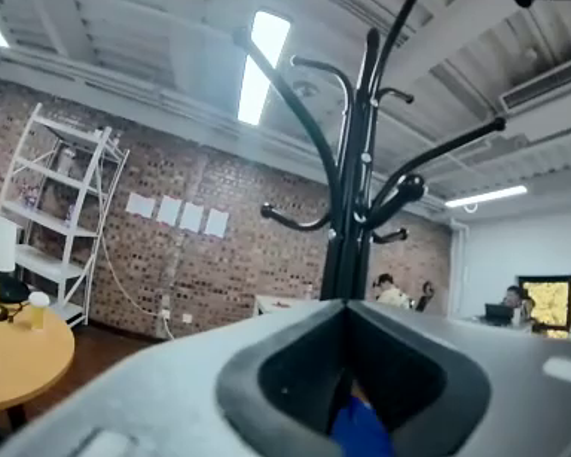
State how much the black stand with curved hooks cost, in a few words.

Can't tell from the photo.

how far is the pole at x=350, y=215 from pixel x=207, y=222 in real life
Use m. Just the number.

2.37

How far is pixel x=284, y=282 from where the picture was taken in m? Just the number.

2.64

I'd like the distance from the camera to pixel x=207, y=222. Use m. Just the number.

2.43

Not the pixel distance, the real one: how far is pixel x=153, y=57 from pixel x=284, y=282 in m? Just the number.

2.85

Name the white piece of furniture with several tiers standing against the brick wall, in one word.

Shelf

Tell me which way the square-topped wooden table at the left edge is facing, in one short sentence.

The wooden table at the left has a round top, not a square one.

